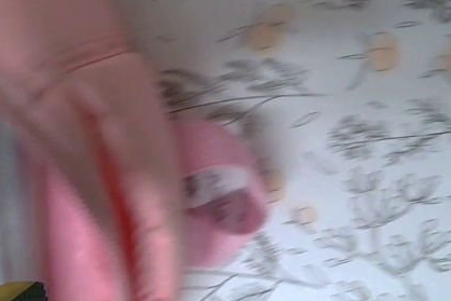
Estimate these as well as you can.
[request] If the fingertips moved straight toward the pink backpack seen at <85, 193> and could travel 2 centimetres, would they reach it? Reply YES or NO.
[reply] NO.
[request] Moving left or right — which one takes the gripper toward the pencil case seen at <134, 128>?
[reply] Left.
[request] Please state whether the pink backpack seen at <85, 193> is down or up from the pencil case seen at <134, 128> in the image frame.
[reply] Down.
